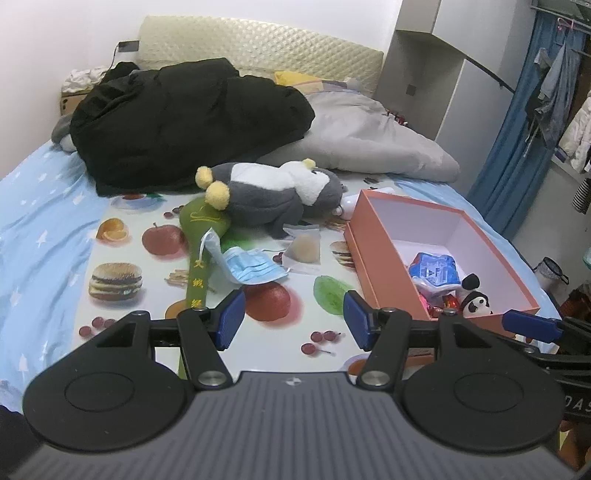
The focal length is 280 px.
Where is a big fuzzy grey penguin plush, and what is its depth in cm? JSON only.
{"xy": [257, 194], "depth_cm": 50.9}
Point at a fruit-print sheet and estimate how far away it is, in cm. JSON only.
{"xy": [138, 244], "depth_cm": 46.2}
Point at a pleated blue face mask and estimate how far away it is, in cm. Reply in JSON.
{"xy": [249, 267], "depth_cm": 47.1}
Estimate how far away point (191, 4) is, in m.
1.375
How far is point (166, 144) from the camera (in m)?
0.572
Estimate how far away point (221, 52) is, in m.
1.611
